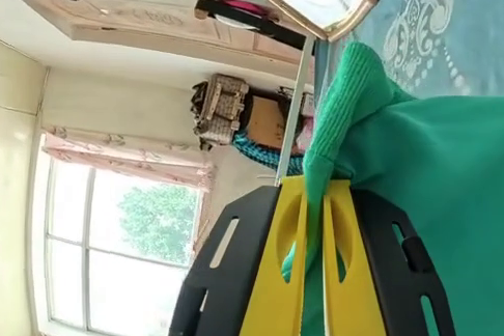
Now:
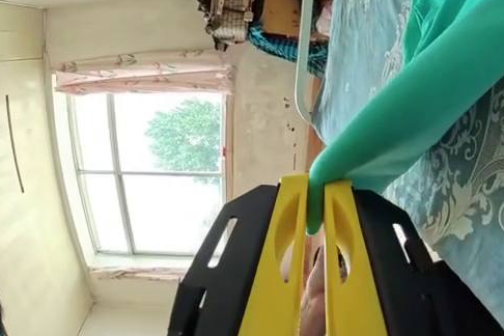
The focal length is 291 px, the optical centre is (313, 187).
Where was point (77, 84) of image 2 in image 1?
[63, 150]
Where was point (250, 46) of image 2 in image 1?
[233, 149]
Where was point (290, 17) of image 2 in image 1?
[274, 129]
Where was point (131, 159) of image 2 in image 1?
[101, 235]
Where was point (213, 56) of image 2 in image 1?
[196, 154]
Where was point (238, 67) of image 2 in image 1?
[218, 167]
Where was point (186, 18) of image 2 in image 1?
[177, 112]
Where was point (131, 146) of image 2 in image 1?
[102, 219]
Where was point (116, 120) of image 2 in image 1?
[93, 193]
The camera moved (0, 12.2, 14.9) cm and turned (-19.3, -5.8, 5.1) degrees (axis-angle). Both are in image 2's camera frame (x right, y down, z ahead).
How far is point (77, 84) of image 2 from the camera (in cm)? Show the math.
Match in image 1: (63, 150)
Lens distortion: too large to triangulate
Depth by eye ≈ 338.3 cm
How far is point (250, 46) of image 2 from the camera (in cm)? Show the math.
Match in image 1: (233, 149)
Lens distortion: too large to triangulate
Depth by eye ≈ 369.4 cm
